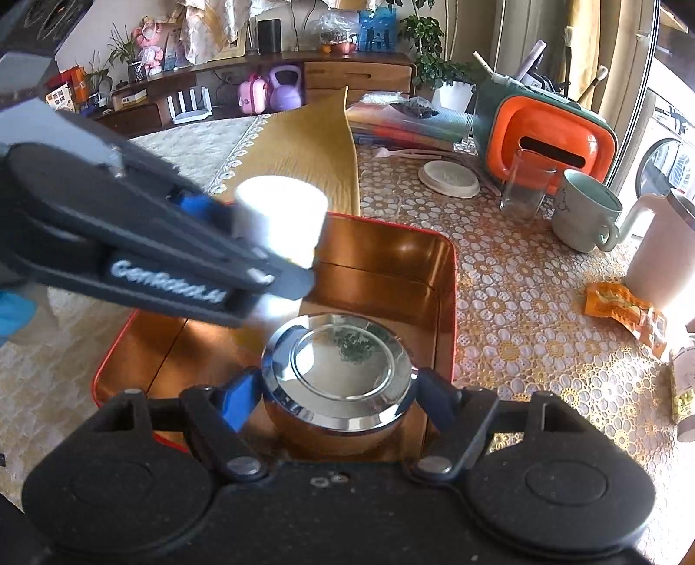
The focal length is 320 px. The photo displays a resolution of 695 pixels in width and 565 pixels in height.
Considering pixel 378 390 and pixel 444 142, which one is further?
pixel 444 142

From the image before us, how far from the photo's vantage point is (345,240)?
0.243 metres

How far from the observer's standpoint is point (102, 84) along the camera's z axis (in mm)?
1426

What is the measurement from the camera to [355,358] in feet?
0.426

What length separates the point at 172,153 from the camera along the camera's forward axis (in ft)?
1.517

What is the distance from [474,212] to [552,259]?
0.109 m

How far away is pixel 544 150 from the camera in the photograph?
0.321 metres

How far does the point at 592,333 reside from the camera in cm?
24.0

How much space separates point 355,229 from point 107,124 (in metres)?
2.122

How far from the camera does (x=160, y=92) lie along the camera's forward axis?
4.580 ft

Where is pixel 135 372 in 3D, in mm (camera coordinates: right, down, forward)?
(-130, 48, 171)

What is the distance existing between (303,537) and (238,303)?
0.069 metres

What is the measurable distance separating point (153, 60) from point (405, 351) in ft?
7.319

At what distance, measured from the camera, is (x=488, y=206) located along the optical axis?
36.5 cm

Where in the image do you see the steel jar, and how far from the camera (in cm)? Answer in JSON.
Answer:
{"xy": [336, 370], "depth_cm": 12.6}

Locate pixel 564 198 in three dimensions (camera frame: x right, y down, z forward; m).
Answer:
(0.258, -0.113, 0.295)

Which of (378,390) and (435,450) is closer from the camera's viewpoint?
(435,450)

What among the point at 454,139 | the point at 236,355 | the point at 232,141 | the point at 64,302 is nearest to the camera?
the point at 236,355
